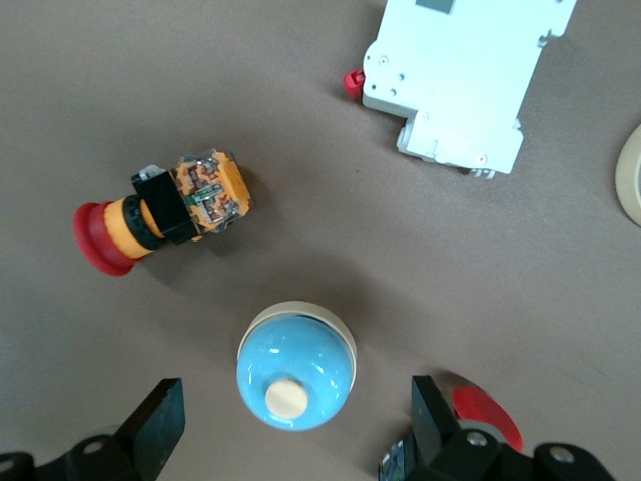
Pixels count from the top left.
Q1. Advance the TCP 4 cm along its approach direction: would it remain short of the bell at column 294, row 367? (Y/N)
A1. N

